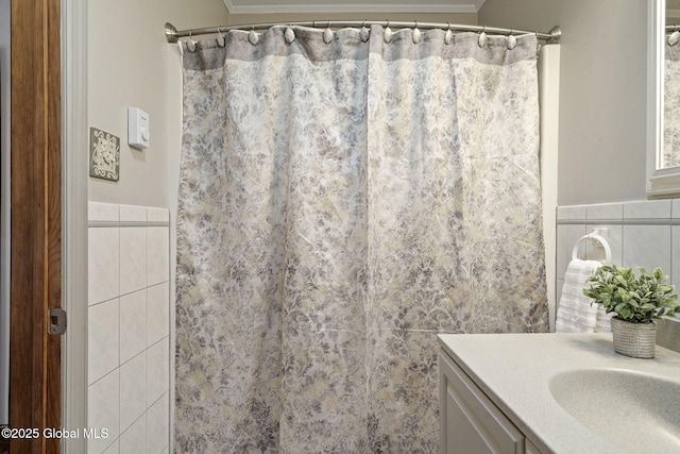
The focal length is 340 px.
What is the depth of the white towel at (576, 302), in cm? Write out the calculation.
Opposite edges: (582, 259), (575, 332)
True span: about 24.0 cm
Span in pixels = sqrt((582 - 575)^2 + (332 - 259)^2) = 73 px
Distance from the camera = focal length * true span / span in pixels = 340 * 24.0 / 73 = 111.8 cm
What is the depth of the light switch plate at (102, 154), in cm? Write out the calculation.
Opposite edges: (105, 131), (104, 180)
True span: about 15.2 cm
Span in pixels = sqrt((105 - 104)^2 + (180 - 131)^2) = 49 px
Distance from the camera = focal length * true span / span in pixels = 340 * 15.2 / 49 = 105.5 cm
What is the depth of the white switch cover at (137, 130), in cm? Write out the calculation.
Opposite edges: (138, 108), (138, 148)
True span: about 14.5 cm
Span in pixels = 148 - 108 = 40 px
Distance from the camera = focal length * true span / span in pixels = 340 * 14.5 / 40 = 123.2 cm
